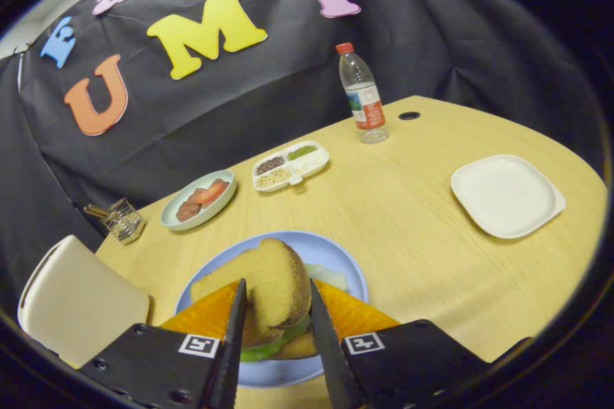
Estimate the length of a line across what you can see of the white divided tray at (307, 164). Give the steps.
Real size ≈ 16.9 cm
Edges: (252, 183), (325, 150)
Size in the image = √((325 - 252)² + (183 - 150)²) = 80 px
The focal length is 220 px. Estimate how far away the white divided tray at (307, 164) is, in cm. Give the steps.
Depth = focal length · real size / size in the image = 220 · 16.9 / 80 = 46.5 cm
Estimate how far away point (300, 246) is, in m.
0.23
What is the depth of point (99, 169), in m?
0.66
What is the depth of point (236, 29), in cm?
55.6
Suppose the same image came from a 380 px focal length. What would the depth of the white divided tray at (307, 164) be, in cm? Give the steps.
Depth = focal length · real size / size in the image = 380 · 16.9 / 80 = 80.3 cm
